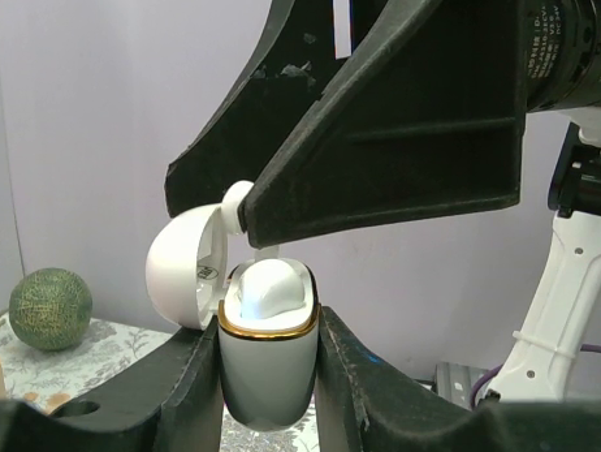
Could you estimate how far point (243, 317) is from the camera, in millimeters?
107 mm
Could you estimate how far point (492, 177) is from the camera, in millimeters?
150 mm
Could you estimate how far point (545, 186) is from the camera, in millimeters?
681 mm
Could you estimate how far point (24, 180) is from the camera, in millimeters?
852 mm
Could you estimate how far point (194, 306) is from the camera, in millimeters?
113 mm
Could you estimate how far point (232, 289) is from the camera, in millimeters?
118 mm
